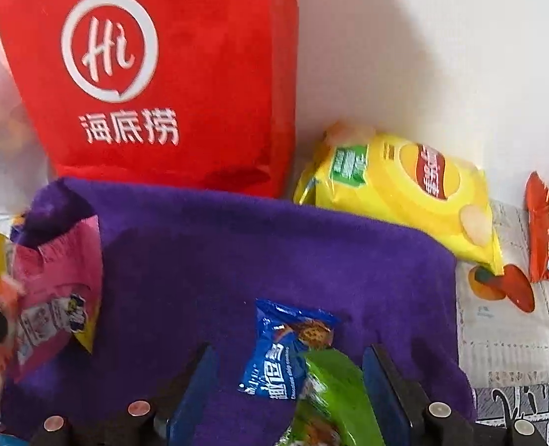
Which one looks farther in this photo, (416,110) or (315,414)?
(416,110)

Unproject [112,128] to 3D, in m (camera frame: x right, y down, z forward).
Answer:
(-0.123, -0.077, 0.205)

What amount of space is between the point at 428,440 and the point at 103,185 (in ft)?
0.924

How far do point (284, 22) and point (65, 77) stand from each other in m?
0.162

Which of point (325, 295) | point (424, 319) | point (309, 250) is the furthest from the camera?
point (309, 250)

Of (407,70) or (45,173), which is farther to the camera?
(45,173)

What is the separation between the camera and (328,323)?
7.06 inches

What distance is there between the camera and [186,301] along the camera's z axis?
199mm

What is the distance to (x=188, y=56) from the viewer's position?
156 millimetres

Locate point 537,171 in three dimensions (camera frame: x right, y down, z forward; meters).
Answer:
(0.295, -0.074, 0.251)

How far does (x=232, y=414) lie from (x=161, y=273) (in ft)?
0.370

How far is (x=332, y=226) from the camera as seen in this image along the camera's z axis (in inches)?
8.41

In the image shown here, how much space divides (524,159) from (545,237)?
90mm

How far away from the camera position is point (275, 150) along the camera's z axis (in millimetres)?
205

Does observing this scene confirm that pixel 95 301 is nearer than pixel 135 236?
Yes

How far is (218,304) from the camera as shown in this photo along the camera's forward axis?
7.72 inches

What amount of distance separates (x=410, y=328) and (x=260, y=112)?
0.522 ft

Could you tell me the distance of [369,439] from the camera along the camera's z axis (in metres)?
0.102

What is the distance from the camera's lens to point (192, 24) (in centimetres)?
14.0

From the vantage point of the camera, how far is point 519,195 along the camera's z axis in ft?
0.916

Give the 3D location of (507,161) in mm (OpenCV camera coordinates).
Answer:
(248, -79, 258)

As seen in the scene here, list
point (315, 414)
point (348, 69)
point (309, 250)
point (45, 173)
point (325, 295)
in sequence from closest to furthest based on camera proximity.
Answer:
point (315, 414), point (325, 295), point (309, 250), point (348, 69), point (45, 173)

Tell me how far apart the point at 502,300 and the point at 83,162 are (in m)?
0.392
